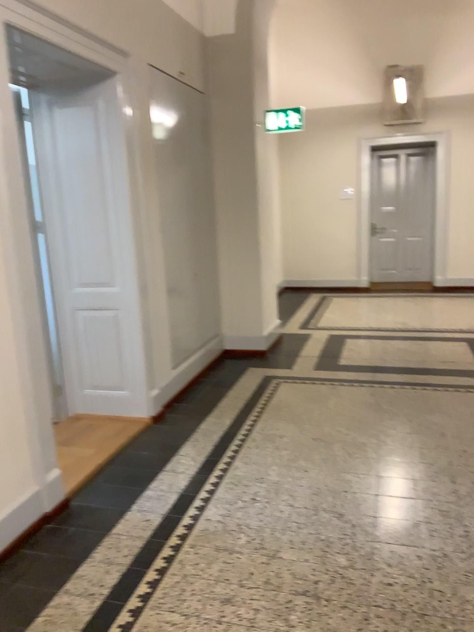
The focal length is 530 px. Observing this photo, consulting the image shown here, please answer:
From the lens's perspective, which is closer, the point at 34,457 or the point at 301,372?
the point at 34,457

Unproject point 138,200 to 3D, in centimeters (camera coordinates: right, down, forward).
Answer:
(-67, -77, 357)

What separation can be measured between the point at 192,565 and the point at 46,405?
3.74 feet

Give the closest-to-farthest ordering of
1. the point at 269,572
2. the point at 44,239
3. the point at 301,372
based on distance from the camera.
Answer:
the point at 269,572, the point at 44,239, the point at 301,372

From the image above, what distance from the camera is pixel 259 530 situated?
2.45m

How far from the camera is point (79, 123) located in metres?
3.45

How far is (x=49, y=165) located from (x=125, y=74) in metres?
0.79

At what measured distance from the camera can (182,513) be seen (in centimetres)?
262

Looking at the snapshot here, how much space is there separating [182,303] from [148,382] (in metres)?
0.96

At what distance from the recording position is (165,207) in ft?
13.4

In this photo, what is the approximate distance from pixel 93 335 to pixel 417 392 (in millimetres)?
2475

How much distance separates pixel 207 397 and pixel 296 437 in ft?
3.29

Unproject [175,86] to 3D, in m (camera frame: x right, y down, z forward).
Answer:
(-0.51, -1.85, 4.28)

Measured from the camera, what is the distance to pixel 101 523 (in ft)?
8.44

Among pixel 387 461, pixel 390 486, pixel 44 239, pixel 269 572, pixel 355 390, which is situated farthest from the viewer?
pixel 355 390

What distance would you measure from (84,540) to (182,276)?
247 cm

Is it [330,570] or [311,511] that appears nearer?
[330,570]

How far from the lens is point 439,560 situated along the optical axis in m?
2.20

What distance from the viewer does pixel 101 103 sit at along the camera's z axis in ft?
11.0

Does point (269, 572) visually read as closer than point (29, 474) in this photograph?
Yes

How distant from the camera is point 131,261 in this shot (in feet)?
11.7

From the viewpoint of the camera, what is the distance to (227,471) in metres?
3.02

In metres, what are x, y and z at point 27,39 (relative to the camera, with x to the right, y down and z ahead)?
(-1.02, -1.33, 2.56)
